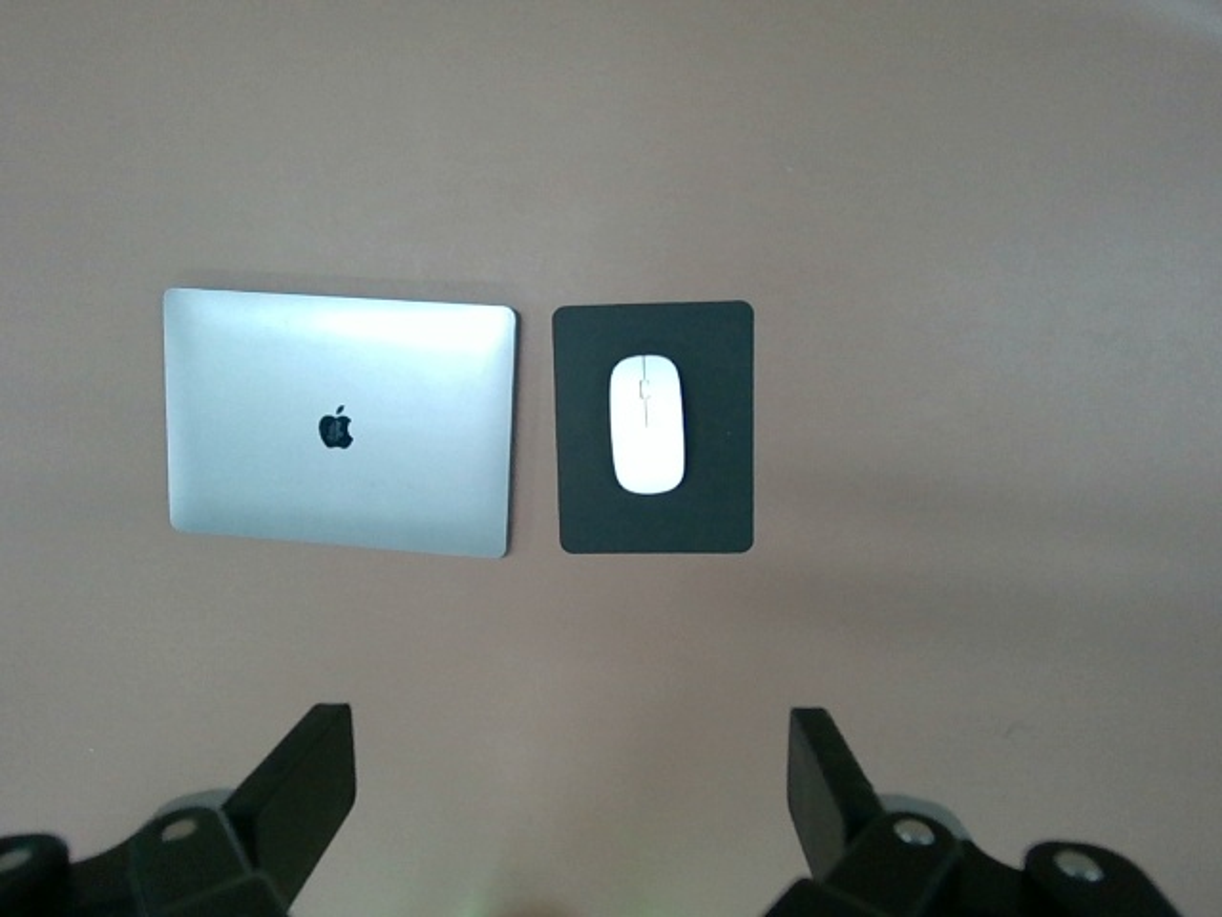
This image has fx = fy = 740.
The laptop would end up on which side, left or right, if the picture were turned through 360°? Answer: Left
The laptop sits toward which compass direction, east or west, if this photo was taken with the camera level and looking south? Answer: East
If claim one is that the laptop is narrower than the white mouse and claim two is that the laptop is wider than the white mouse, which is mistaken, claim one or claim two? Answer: Claim one
